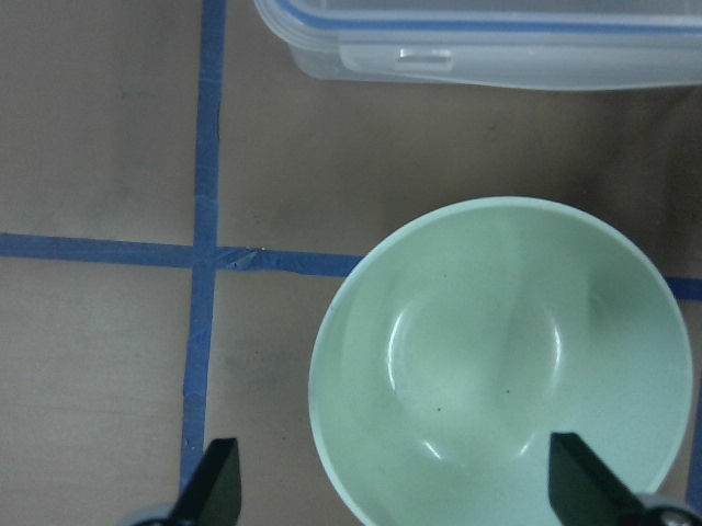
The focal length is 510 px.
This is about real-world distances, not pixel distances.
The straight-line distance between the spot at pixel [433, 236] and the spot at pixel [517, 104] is 8.1cm.
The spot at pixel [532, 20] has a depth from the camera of 14.8cm.
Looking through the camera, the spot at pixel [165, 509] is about 23.4cm away.
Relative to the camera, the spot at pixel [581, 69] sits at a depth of 16.1cm.
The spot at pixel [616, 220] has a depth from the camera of 23.2cm.
